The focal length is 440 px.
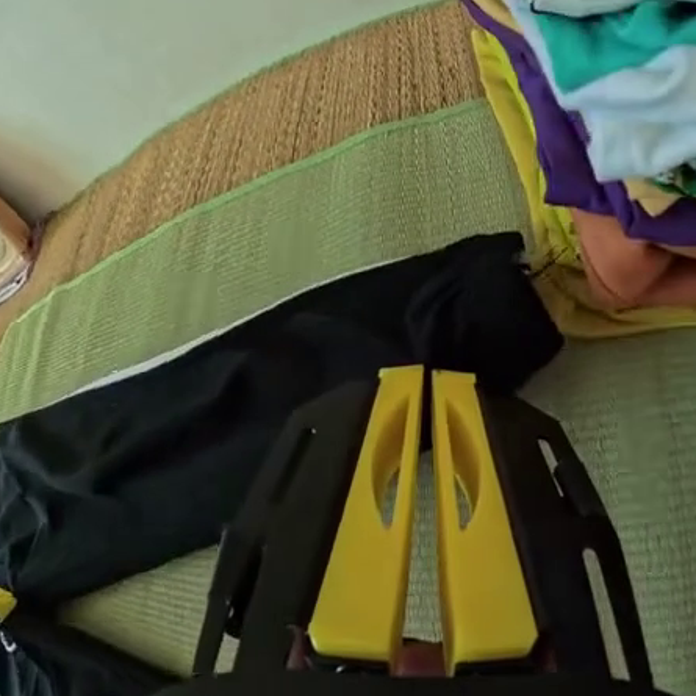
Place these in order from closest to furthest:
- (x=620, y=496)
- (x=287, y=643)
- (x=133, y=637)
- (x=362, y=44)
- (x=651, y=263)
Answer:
1. (x=287, y=643)
2. (x=651, y=263)
3. (x=620, y=496)
4. (x=133, y=637)
5. (x=362, y=44)

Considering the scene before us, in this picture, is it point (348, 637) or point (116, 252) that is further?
point (116, 252)

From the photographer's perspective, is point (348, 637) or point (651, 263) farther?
point (651, 263)

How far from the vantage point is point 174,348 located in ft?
1.328

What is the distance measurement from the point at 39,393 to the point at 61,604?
294mm

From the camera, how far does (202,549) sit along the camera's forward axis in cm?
30.5

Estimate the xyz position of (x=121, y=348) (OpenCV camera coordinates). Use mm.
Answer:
(-251, -3, 461)

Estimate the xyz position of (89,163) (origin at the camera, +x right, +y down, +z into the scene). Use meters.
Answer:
(-0.475, -0.334, 0.706)

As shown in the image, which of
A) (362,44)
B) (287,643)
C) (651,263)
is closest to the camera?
(287,643)

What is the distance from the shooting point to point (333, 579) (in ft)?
0.216

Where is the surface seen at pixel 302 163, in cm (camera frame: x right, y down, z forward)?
(-4.8, -18.0, 41.6)

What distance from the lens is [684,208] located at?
120 mm

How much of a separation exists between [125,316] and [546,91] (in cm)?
46.7

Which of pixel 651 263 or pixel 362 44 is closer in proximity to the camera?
pixel 651 263

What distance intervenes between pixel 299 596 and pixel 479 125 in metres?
0.361

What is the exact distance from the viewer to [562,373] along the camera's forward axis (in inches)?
8.84

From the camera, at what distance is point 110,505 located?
1.140 ft

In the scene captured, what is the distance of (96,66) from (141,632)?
719mm

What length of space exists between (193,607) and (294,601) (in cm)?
29.7

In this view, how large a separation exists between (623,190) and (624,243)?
2.1cm

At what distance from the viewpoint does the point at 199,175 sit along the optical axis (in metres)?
0.511

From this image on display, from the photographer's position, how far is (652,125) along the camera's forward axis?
0.087 meters

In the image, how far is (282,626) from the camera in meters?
0.059
